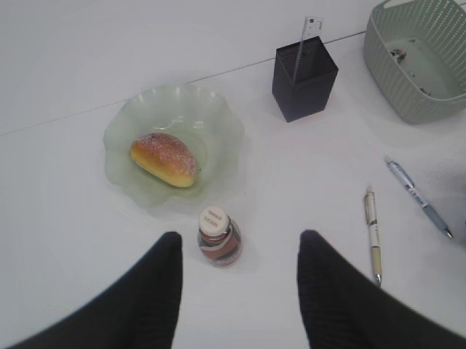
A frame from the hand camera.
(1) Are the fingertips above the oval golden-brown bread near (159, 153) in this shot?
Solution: no
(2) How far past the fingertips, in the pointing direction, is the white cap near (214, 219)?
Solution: 235 millimetres
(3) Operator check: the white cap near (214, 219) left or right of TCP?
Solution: left
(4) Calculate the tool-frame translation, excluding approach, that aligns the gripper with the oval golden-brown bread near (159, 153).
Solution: left 116 millimetres / down 105 millimetres
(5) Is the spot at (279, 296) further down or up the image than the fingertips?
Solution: down
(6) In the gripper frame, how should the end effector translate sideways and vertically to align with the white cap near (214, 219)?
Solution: left 24 millimetres / down 122 millimetres
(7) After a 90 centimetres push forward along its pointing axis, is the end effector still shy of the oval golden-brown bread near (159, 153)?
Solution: no
